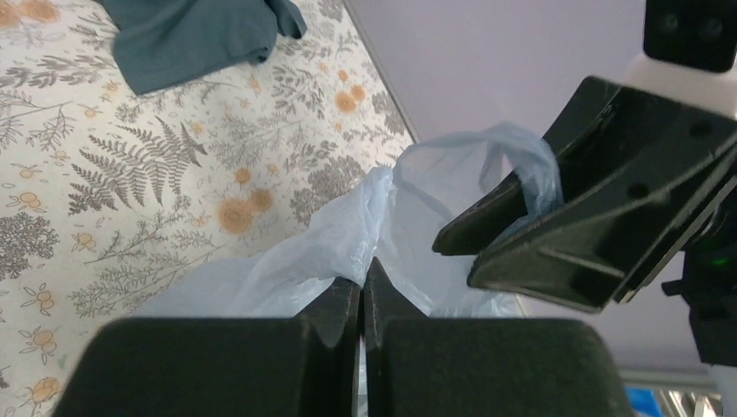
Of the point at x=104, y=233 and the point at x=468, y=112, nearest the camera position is the point at x=104, y=233.
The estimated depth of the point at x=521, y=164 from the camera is 19 cm.
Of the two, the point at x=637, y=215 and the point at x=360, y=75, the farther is the point at x=360, y=75.
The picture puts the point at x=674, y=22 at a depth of 17 cm.
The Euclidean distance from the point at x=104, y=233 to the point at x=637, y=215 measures 45 cm.
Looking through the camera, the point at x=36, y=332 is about 33 cm away.
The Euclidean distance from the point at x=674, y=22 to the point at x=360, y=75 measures 55 cm.
